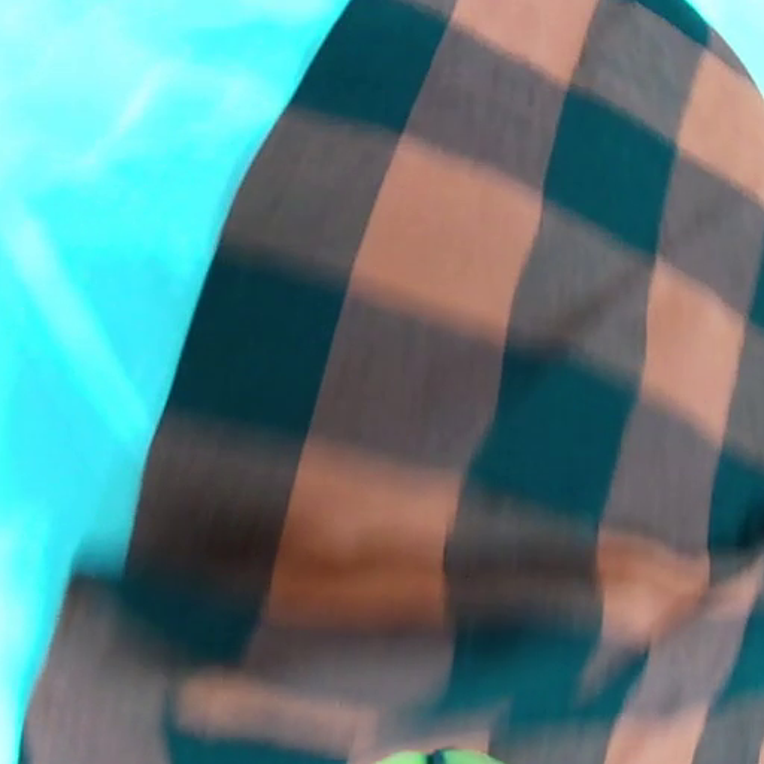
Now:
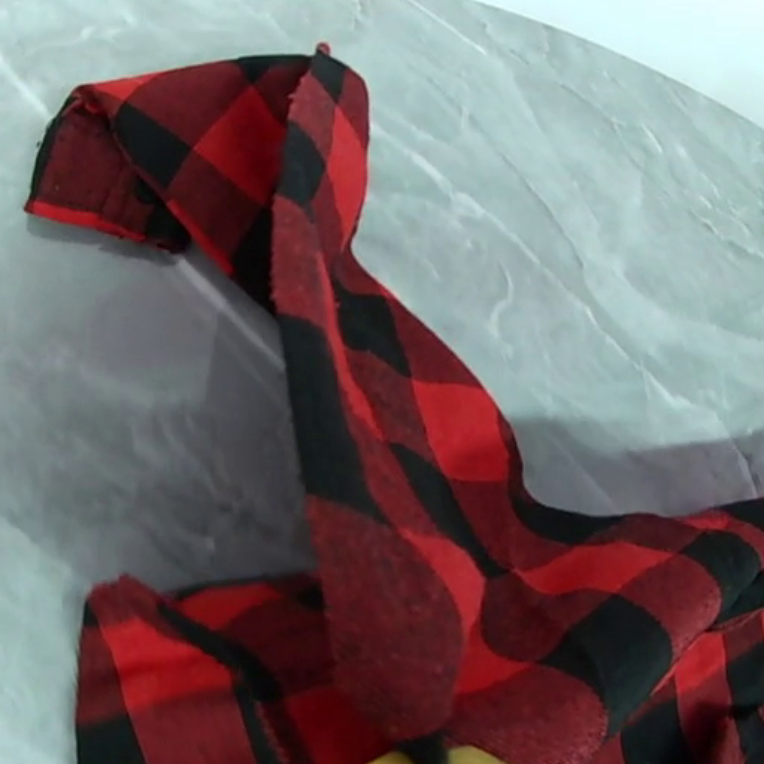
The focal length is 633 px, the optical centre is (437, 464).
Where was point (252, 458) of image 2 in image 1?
[125, 646]
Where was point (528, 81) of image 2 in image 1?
[743, 26]
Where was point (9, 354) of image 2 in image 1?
out of view
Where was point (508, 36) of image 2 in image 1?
out of view
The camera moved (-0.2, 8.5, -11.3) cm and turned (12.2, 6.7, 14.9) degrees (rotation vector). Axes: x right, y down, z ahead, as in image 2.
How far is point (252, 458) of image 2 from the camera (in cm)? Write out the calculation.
Match in image 1: (125, 646)
Lens distortion: too large to triangulate
Estimated depth ≈ 21.5 cm
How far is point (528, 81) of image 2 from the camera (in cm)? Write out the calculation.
Match in image 1: (743, 26)
Lens distortion: too large to triangulate
Estimated depth ≈ 33.3 cm
